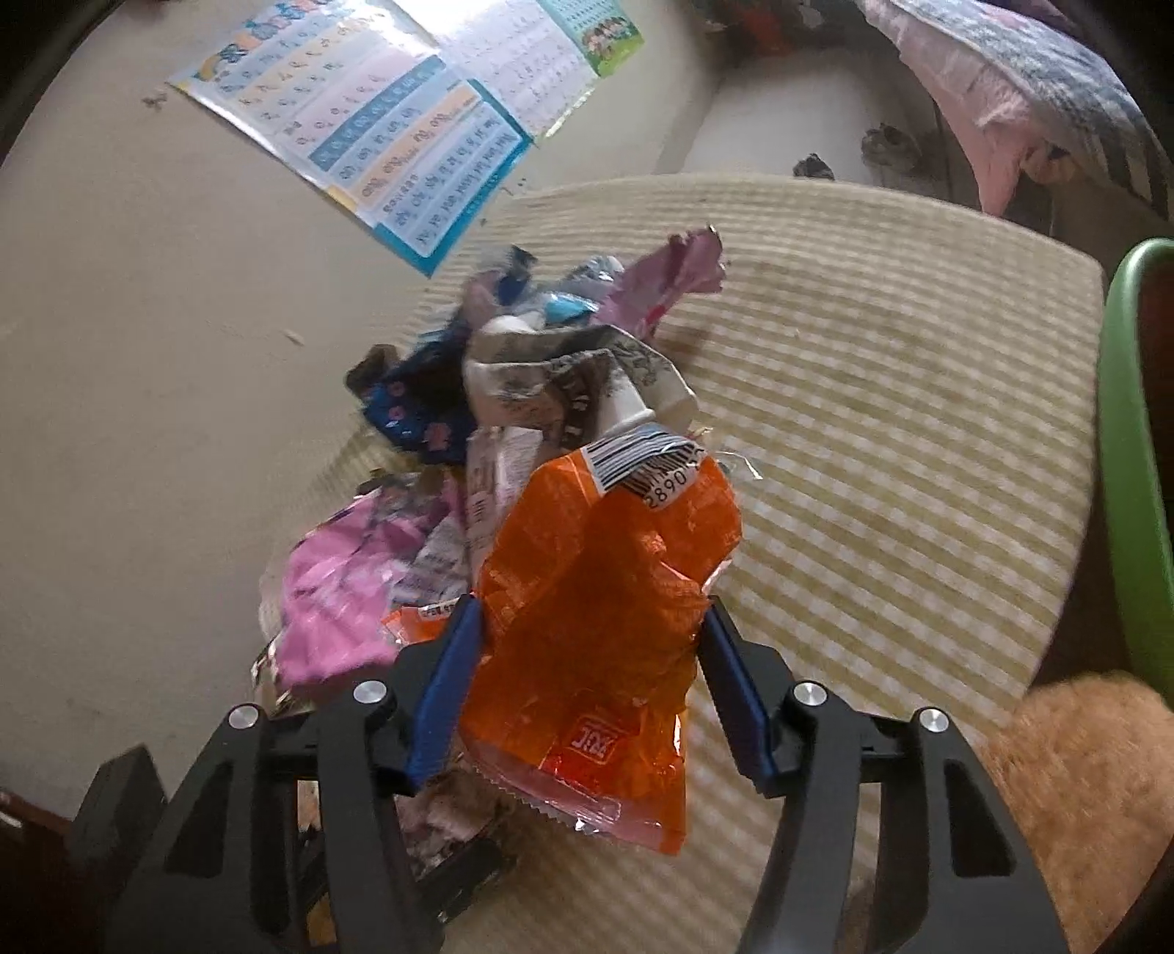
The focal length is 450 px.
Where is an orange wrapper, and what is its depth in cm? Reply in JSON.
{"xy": [588, 588], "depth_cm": 10.1}
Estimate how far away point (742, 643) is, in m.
0.092
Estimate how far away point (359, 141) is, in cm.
45.3
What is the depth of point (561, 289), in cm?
24.9
